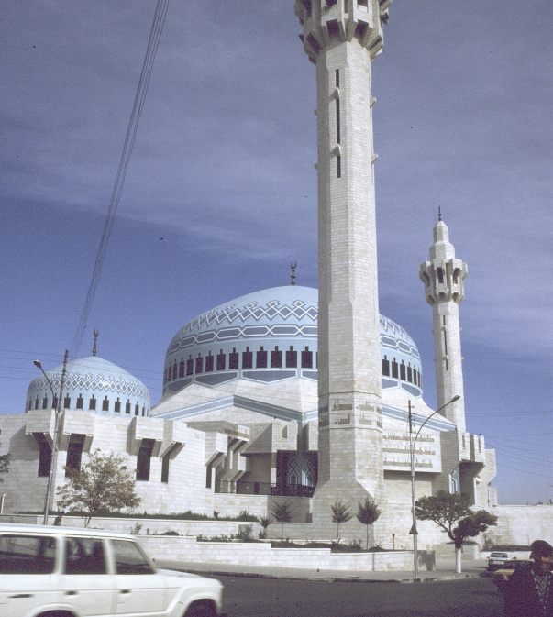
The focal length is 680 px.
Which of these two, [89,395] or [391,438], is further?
[89,395]

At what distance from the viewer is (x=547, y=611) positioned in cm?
535

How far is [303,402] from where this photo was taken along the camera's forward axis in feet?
135

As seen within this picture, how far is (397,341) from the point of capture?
164 feet

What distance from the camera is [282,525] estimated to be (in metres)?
29.3

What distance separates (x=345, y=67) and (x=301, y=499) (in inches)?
839

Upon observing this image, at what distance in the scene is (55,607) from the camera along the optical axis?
6.14 meters

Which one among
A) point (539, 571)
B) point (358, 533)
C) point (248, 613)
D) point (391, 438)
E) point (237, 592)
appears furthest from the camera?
point (391, 438)

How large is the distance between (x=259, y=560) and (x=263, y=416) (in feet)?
53.8

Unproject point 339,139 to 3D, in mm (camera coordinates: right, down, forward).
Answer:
(3102, -8272, 33375)

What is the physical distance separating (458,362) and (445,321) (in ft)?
10.5

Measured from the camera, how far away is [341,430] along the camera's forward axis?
97.4 ft

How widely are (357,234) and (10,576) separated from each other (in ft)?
89.7

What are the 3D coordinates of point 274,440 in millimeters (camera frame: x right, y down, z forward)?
(-98, 7080, 36500)

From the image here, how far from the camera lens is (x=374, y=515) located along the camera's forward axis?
27.4 meters

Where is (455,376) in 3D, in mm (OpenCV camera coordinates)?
(12354, 4688, 47031)

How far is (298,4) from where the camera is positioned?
36.7 m

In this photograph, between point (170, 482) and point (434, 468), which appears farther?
point (434, 468)

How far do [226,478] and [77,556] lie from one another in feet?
101

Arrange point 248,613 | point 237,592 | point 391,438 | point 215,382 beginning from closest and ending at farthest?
point 248,613
point 237,592
point 391,438
point 215,382

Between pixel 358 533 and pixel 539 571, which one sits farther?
pixel 358 533

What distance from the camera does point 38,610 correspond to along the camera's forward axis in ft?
19.8

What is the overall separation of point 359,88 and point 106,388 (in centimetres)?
2937
